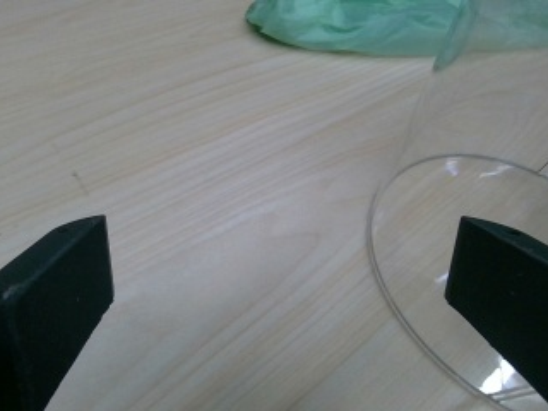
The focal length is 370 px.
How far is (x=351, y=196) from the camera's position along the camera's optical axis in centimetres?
19.7

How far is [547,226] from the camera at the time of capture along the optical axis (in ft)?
0.657

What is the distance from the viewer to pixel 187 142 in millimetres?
207

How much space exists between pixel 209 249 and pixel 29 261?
0.335ft

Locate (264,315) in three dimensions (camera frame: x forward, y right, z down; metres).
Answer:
(0.151, -0.004, 0.045)

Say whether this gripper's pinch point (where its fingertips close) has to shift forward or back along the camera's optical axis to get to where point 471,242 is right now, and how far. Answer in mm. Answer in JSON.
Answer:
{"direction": "back", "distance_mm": 21}

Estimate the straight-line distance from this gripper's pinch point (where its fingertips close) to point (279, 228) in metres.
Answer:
0.065

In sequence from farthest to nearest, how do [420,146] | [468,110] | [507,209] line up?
[468,110] > [420,146] > [507,209]

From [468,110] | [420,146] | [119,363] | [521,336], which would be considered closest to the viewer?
[521,336]

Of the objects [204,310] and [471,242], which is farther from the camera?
[204,310]

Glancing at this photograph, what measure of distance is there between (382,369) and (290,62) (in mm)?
209

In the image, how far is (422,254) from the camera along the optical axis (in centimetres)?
18.0

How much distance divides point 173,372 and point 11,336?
0.088 meters

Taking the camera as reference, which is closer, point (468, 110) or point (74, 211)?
point (74, 211)

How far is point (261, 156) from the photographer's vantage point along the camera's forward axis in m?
0.207

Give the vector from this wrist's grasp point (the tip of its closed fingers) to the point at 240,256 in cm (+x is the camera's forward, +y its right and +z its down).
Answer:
(5.3, -1.6, 1.5)

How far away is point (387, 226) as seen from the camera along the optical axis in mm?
187

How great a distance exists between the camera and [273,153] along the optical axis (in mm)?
210

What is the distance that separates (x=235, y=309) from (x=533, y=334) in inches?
4.00

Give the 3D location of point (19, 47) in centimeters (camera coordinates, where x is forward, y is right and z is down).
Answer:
(24.5, -17.7, -11.1)

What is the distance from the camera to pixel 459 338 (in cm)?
15.7

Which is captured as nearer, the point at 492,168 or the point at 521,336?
the point at 521,336

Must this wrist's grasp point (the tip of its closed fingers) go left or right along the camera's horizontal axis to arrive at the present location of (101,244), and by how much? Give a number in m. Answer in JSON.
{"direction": "left", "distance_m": 0.042}

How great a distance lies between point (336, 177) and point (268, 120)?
5.7cm

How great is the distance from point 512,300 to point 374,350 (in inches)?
3.04

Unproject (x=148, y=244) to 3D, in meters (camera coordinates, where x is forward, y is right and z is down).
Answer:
(0.164, -0.057, 0.017)

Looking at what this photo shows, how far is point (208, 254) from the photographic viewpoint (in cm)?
16.5
